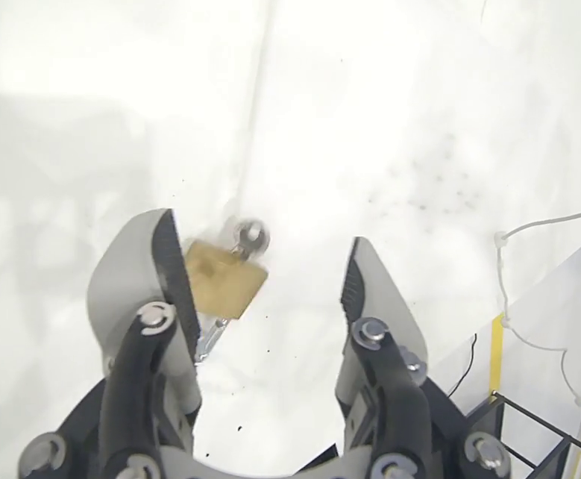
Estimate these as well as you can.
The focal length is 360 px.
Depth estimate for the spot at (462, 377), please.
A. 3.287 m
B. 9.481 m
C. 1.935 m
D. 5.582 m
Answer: C
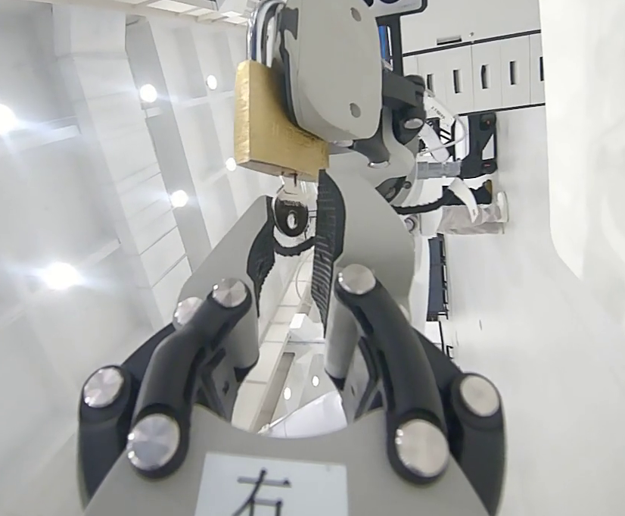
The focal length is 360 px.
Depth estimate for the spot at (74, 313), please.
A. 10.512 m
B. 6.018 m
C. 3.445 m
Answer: C
